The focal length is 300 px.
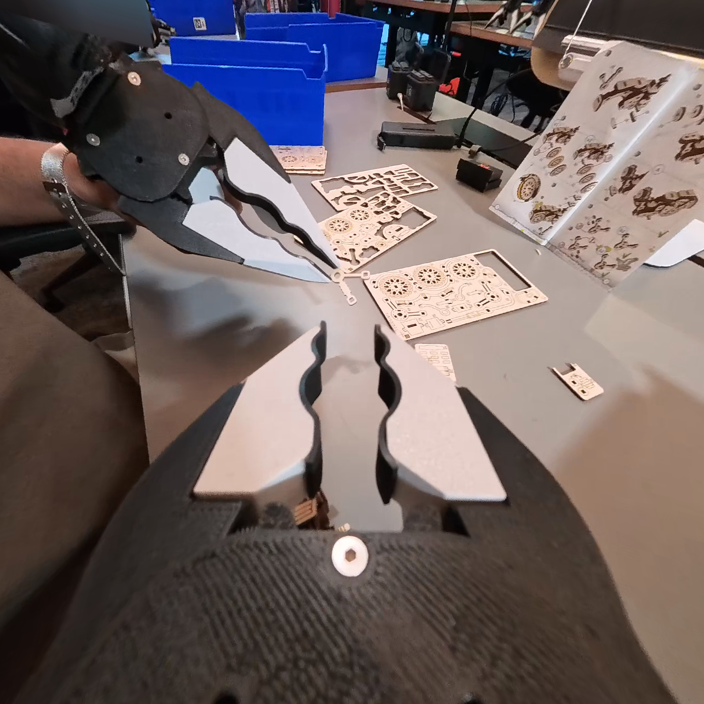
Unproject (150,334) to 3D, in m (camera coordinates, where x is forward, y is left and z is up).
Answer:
(0.251, 0.172, 0.015)

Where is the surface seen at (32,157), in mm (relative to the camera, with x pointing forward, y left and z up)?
(202, 219, 133)

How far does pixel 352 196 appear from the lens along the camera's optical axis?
1.340 feet

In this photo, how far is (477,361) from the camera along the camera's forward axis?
0.248 meters

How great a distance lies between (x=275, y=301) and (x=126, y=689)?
264 millimetres

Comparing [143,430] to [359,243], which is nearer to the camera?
[143,430]

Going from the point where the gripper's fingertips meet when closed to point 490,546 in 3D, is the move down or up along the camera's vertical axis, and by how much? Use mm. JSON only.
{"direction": "down", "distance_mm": 51}

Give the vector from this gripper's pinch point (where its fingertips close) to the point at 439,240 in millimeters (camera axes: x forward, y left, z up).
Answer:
(202, -105, 120)

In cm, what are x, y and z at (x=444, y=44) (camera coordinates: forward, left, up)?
(171.5, -53.6, 178.3)

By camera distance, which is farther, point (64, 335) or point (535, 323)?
point (535, 323)

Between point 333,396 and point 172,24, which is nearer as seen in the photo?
point 333,396

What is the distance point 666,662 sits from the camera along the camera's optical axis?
0.464 ft

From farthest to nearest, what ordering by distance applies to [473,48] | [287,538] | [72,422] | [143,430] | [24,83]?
[473,48]
[143,430]
[72,422]
[24,83]
[287,538]

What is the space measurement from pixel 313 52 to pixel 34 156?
1.848 ft

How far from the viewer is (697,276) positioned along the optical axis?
0.329m

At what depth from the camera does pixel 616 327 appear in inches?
10.90

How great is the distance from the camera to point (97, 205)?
21.5cm

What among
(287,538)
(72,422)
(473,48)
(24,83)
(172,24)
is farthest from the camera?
(473,48)

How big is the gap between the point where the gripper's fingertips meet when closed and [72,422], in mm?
191

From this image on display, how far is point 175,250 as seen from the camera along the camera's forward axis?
0.322 meters

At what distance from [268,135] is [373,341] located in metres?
0.439

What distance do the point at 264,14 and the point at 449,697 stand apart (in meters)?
1.154

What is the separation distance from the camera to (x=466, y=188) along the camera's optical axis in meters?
0.440

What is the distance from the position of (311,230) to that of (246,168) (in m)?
0.054

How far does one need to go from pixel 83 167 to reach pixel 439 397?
0.218 metres

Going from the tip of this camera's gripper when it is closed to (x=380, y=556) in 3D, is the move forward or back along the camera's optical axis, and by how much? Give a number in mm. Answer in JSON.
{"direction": "back", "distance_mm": 103}

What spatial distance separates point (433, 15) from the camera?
1873mm
